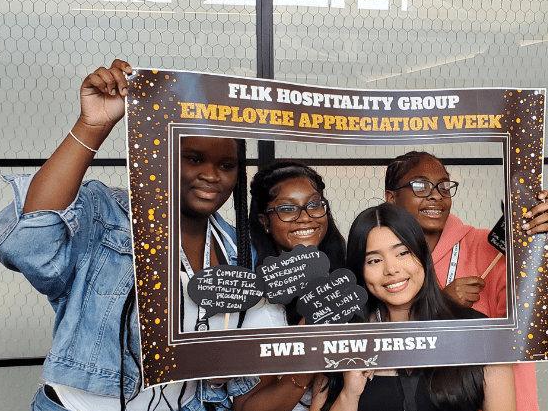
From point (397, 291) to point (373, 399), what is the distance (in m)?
0.30

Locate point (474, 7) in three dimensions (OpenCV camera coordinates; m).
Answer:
(0.76, -0.75, 2.09)

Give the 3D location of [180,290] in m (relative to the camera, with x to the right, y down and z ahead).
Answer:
(-0.22, 0.20, 1.32)

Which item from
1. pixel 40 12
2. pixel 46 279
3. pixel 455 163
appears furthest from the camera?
pixel 40 12

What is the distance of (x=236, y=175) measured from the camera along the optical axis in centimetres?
139

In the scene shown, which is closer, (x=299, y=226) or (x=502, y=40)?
(x=299, y=226)

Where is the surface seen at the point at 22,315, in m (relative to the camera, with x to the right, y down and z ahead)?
(-0.90, 0.40, 2.06)

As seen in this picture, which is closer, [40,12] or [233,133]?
[233,133]

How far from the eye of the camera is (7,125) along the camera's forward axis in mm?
1985

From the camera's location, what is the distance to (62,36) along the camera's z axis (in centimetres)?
197

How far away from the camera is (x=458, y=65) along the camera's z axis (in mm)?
2111

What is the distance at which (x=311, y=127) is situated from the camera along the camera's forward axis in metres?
1.38

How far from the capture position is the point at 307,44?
2.03 metres

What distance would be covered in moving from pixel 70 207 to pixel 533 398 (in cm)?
134

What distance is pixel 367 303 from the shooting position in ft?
4.63

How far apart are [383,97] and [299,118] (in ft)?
0.74

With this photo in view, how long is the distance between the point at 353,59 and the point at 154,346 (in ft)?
4.20

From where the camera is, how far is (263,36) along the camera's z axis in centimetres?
198

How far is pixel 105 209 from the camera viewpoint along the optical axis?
1.38 meters

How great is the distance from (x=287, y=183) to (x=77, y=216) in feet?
1.63

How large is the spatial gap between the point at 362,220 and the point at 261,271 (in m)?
0.29

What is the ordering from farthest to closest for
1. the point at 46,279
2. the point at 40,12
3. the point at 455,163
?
the point at 40,12, the point at 455,163, the point at 46,279

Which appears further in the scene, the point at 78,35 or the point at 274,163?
the point at 78,35
